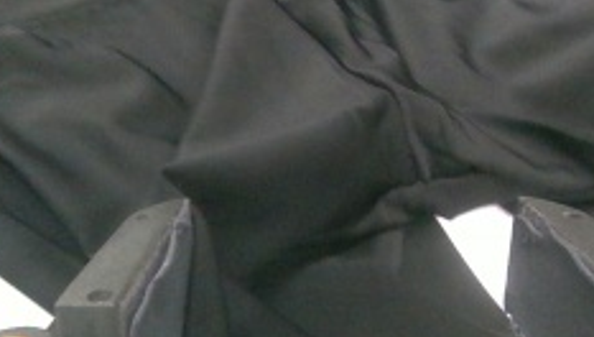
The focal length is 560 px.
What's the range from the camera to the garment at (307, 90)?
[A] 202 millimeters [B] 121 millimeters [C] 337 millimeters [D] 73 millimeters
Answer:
[A]
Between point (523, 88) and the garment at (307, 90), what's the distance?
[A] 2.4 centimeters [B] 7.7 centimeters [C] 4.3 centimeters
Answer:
[B]
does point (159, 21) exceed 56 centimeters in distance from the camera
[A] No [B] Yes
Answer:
[A]
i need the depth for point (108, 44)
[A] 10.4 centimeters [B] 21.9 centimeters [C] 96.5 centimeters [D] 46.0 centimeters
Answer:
[B]
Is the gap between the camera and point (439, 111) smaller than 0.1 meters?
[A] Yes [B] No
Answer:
[B]
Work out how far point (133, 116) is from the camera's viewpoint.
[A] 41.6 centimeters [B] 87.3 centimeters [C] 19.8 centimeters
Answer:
[C]
